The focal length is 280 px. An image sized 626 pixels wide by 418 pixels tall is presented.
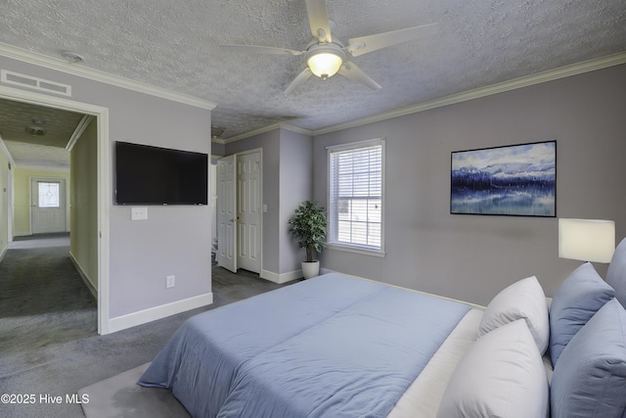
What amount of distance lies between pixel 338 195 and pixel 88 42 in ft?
11.1

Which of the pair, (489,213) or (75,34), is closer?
(75,34)

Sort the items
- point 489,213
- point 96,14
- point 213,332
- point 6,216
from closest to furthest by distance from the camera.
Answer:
point 213,332 → point 96,14 → point 489,213 → point 6,216

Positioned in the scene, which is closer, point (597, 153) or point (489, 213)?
point (597, 153)

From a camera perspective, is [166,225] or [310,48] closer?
[310,48]

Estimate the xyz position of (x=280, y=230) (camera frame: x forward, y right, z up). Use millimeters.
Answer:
(4406, -517, -340)

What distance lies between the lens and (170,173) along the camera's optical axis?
3.13m

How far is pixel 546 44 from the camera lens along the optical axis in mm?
2189

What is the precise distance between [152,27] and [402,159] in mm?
2981

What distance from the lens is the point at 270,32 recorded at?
6.66 feet

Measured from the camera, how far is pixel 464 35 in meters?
2.08

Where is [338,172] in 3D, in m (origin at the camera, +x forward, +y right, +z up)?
(4.55, 0.42, 0.59)

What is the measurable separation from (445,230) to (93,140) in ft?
15.2

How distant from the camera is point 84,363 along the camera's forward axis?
221 centimetres

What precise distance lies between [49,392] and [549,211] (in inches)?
169

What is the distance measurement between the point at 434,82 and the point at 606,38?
1.24 m

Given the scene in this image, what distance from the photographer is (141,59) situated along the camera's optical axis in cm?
240

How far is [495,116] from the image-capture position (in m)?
2.99

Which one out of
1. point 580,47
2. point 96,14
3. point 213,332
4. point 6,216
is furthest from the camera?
point 6,216

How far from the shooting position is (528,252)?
280 cm

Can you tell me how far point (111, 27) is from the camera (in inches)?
77.8

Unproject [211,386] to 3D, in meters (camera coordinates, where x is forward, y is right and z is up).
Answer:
(1.39, -0.51, -0.88)

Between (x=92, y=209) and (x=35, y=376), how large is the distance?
2277 mm
